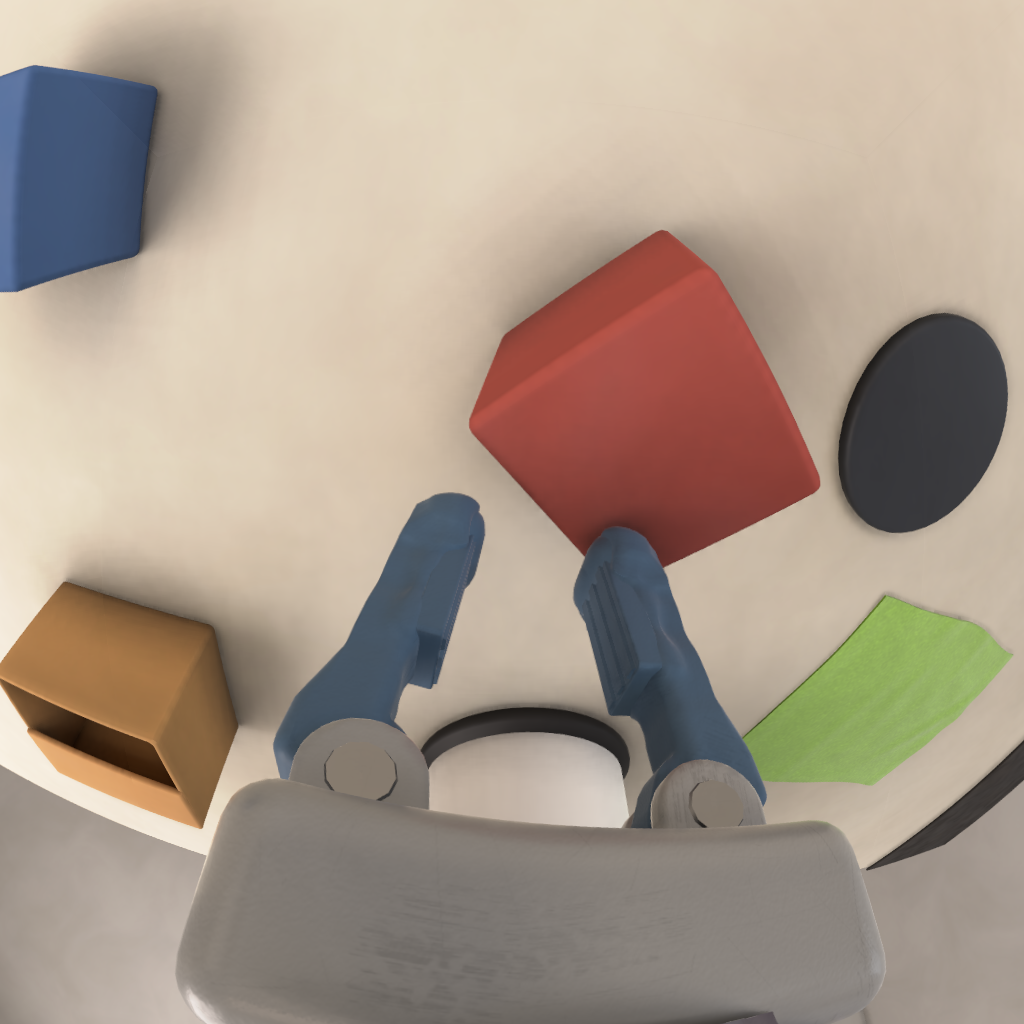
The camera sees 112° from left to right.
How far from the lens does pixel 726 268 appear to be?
5.58 inches

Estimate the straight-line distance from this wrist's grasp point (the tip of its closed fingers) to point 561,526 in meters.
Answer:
0.009

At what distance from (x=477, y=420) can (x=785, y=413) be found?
0.212 ft

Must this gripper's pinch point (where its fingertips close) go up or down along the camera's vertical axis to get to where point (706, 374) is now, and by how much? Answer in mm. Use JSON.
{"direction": "up", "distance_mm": 36}

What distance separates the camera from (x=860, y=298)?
0.471 ft

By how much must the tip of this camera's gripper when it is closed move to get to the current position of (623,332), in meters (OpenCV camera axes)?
(0.016, -0.043, -0.031)

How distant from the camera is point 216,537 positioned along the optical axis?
193 mm

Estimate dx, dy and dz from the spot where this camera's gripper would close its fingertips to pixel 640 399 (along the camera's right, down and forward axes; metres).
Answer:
(0.021, -0.032, -0.023)

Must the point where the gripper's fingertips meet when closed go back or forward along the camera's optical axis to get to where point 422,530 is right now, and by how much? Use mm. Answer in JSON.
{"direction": "back", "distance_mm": 18}

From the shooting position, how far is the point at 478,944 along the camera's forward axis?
0.033m

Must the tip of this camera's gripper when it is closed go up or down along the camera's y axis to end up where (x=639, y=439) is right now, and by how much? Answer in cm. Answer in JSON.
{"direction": "up", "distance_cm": 2.4}

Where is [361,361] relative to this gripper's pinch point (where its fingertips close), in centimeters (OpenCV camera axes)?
(-5.2, -5.7, 3.5)

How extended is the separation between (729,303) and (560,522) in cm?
6.1

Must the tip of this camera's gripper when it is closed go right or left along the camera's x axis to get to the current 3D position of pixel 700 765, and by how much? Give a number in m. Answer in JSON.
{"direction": "right", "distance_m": 0.024}

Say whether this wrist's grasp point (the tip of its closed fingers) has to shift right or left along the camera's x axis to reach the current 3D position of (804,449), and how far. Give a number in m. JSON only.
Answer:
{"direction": "right", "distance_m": 0.059}

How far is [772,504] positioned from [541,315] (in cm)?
7.8

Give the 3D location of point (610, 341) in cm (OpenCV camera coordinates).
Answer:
(1.8, -3.2, 9.3)

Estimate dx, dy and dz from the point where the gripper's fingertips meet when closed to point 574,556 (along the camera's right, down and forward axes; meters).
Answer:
(0.019, 0.008, 0.077)

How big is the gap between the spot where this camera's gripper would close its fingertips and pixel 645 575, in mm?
28

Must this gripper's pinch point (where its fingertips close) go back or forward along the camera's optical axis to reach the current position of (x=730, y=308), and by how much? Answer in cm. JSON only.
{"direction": "back", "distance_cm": 3.7}
